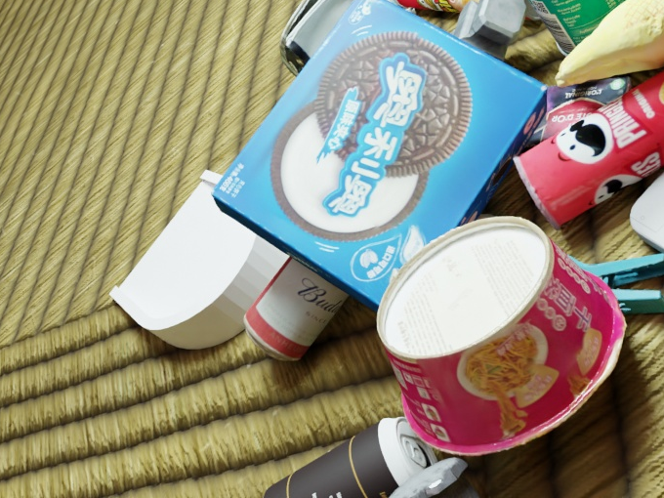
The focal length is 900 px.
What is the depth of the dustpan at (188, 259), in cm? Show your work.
Endpoints: (219, 175), (118, 305)
Real span ~ 18.5 cm
Apparent span = sqrt((219 - 118)**2 + (305 - 175)**2) = 165 px
Distance from the camera = focal length * real span / apparent span = 900 * 18.5 / 165 = 100.9 cm
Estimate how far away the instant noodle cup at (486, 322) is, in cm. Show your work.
Endpoints: (376, 329), (625, 329)
Real span ~ 17.9 cm
Apparent span = 625 - 376 = 249 px
Distance from the camera = focal length * real span / apparent span = 900 * 17.9 / 249 = 64.7 cm
